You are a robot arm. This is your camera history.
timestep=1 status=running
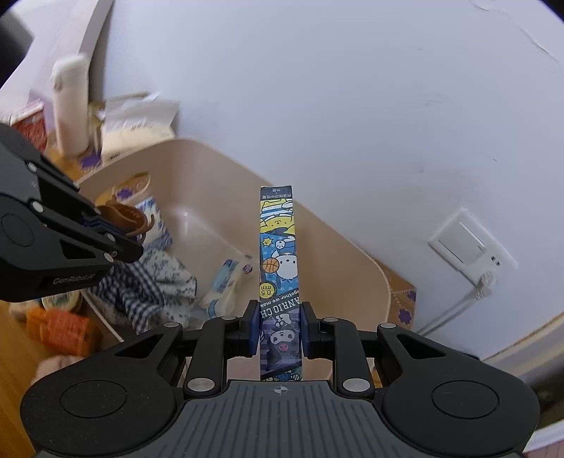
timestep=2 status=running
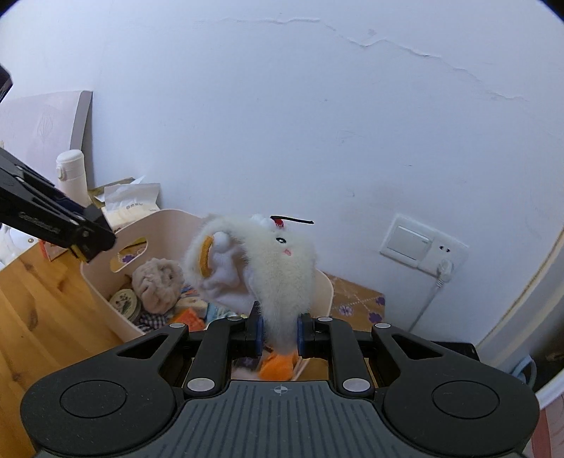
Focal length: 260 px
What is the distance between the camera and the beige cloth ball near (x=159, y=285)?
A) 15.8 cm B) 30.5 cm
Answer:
B
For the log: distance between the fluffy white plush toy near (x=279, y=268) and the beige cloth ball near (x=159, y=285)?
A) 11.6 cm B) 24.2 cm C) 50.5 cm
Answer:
B
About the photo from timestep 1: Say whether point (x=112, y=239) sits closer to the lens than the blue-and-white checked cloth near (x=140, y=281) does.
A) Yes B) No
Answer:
A
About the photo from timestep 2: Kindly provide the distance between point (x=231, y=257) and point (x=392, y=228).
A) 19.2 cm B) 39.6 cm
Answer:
B
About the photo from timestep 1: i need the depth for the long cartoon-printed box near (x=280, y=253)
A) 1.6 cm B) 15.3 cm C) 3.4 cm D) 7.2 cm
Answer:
B
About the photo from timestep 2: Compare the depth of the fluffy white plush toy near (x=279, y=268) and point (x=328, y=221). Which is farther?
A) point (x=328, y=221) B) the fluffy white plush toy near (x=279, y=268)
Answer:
A
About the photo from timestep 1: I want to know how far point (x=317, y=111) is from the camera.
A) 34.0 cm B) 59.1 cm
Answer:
A
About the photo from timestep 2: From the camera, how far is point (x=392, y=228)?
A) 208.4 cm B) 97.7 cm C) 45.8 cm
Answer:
C
